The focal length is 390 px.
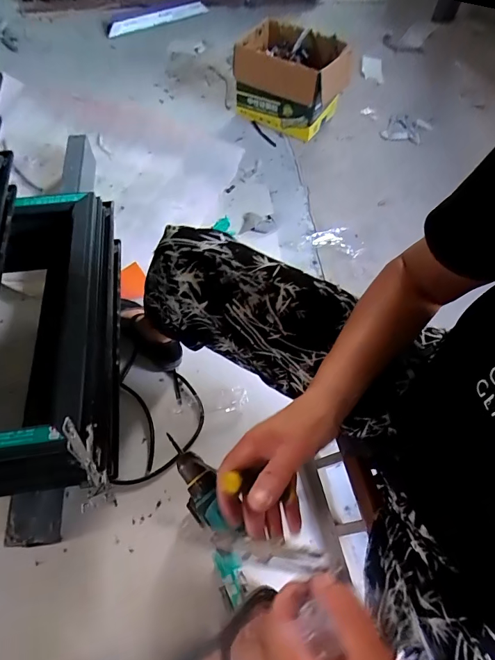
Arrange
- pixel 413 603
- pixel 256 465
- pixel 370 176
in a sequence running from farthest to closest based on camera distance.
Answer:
pixel 370 176 → pixel 413 603 → pixel 256 465

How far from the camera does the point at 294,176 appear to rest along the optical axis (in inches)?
50.61

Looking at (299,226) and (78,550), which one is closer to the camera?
(78,550)

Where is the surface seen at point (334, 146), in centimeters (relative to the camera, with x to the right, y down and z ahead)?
(30.6, -64.8, 137.0)

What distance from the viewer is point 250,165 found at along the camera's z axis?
1.323m

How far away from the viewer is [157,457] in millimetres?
843

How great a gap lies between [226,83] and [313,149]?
483 mm

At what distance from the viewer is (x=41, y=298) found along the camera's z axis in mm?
1018

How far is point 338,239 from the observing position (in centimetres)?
115.4

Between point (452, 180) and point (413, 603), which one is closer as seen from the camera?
point (413, 603)

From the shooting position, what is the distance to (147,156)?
1.349m

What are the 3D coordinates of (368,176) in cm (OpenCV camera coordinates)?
(41.0, -52.1, 131.5)

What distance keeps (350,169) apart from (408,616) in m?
1.272

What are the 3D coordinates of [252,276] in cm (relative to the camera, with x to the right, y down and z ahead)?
(0.6, -6.5, 47.2)

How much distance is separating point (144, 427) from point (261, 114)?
3.786ft

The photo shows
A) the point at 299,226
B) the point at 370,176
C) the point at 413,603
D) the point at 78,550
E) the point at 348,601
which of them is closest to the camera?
the point at 348,601

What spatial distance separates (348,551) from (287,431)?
0.572 meters

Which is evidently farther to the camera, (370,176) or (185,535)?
(370,176)

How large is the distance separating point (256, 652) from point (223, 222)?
1004 mm

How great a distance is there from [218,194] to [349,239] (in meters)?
0.439

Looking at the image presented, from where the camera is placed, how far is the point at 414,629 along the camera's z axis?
0.386 meters

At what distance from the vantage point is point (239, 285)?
471 mm

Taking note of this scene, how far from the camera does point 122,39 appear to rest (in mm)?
1547
